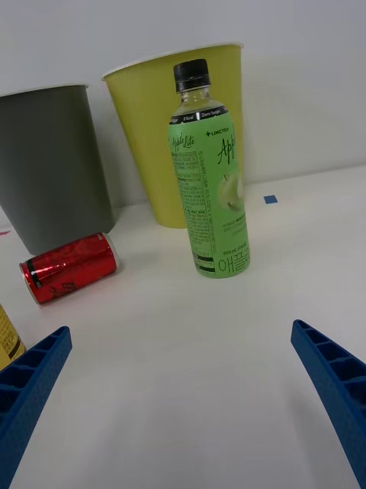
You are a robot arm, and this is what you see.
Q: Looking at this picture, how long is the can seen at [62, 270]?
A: Measured along its longest side, the can seen at [62, 270] is about 0.102 m.
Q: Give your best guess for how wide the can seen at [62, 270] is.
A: For the can seen at [62, 270], the width is 0.054 m.
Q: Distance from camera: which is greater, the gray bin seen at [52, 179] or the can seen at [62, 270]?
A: In terms of distance to the camera, between the gray bin seen at [52, 179] and the can seen at [62, 270] the larger belongs to the gray bin.
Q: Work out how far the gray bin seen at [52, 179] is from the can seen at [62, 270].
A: The distance separating the gray bin seen at [52, 179] and the can seen at [62, 270] is roughly 0.160 m.
